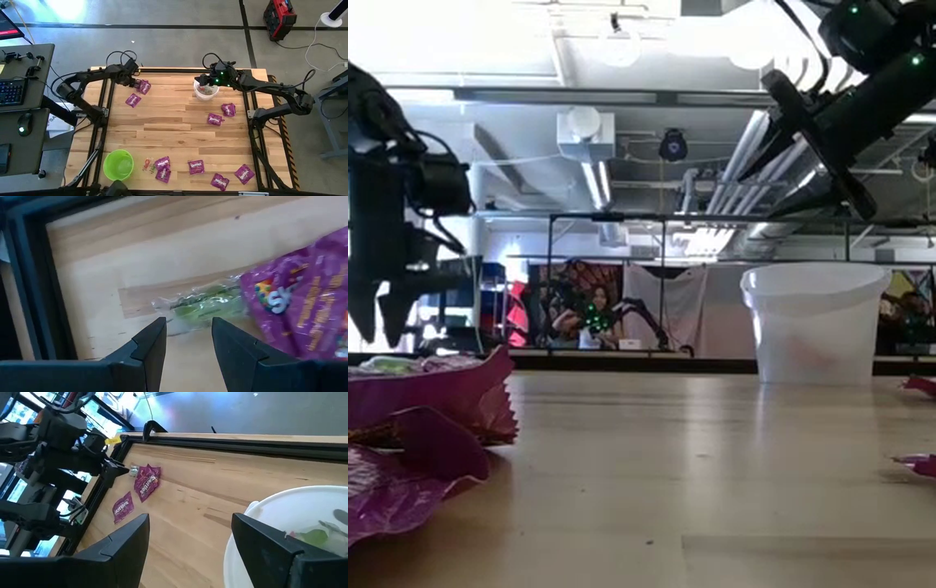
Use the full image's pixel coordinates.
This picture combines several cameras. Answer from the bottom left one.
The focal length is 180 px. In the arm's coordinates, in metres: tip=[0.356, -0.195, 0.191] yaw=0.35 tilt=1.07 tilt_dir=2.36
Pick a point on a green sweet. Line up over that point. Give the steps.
Green sweet: at (312, 538)
Where the gripper would land: (272, 563)
Gap right in the image ≈ 0.055 m
Gap up in the image ≈ 0.016 m
Image right, in the arm's axes = (cos(yaw), sin(yaw)) = (cos(0.35), sin(0.35)) = (0.939, 0.343)
Image up, in the arm's axes = (-sin(yaw), cos(yaw)) = (-0.343, 0.939)
Move = gap right × image right + gap up × image up = 0.055 × (0.939, 0.343) + 0.016 × (-0.343, 0.939) = (0.046, 0.034) m
New position = tip + move = (0.356, -0.195) + (0.046, 0.034) = (0.402, -0.161) m
Length of the move = √(0.046² + 0.034²) = 0.057 m
Lined up before moving (within 0.02 m)? 0.057 ≥ 0.02, so no
